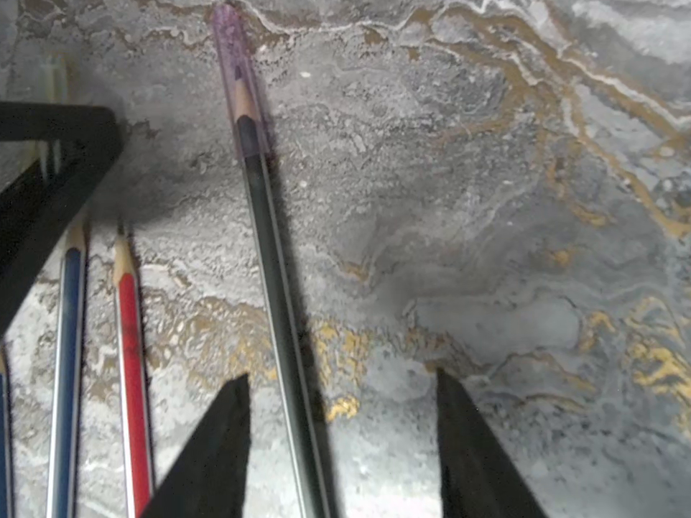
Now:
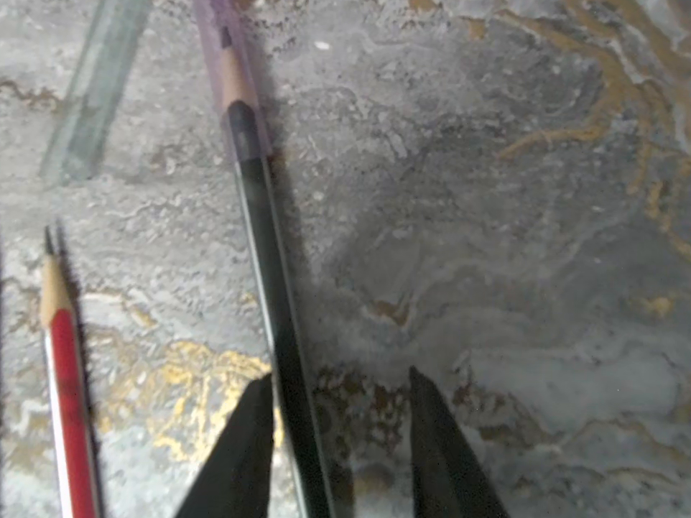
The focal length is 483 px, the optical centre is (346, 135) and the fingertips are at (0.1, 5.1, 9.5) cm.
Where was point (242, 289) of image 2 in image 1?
[250, 256]
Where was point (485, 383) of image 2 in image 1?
[428, 324]
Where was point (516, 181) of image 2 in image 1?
[446, 165]
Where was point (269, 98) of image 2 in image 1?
[269, 114]
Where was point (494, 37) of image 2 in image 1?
[425, 58]
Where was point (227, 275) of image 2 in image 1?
[240, 246]
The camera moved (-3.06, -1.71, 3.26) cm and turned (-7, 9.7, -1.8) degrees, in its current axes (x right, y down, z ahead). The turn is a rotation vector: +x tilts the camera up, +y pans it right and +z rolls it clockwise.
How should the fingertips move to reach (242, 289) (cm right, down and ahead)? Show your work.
Same point in image 1: (250, 256)
Lens distortion: small
Corrected for the turn = (250, 256) rotated by (7, -9.7, 1.8) degrees = (161, 195)
Shift in y = 195 - 289 = -94 px
Pixels from centre = 195 - 135 = 60 px
Depth = (focal length * move down - pixels from centre * move ahead) / shift = (483 * (-1.71) - 60 * 3.26) / (-94) = (-825.93 - 195.6) / (-94) = -1021.53 / (-94) = 10.9 cm
Right of the camera ≈ -2.3 cm
Down from the camera ≈ 3.2 cm
From the fingertips = (right, down, depth) - fingertips = (-2.3, 3.2, 10.9) - (0.1, 5.1, 9.5) = (-2.4, -1.9, 1.4) cm
Between the fingers? no
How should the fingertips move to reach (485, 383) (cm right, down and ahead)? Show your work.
Same point in image 1: (428, 324)
Lens distortion: small
Corrected for the turn = (428, 324) rotated by (7, -9.7, 1.8) degrees = (339, 258)
Shift in x = 339 - 485 = -146 px
Pixels from centre = 339 - 346 = -7 px
Depth = (focal length * move right - pixels from centre * move ahead) / shift = (483 * (-3.06) - (-7) * 3.26) / (-146) = (-1477.98 - (-22.82)) / (-146) = -1455.16 / (-146) = 10.0 cm
Right of the camera ≈ 2.9 cm
Down from the camera ≈ 4.8 cm
From the fingertips = (right, down, depth) - fingertips = (2.9, 4.8, 10.0) - (0.1, 5.1, 9.5) = (2.8, -0.3, 0.5) cm
Between the fingers? maybe
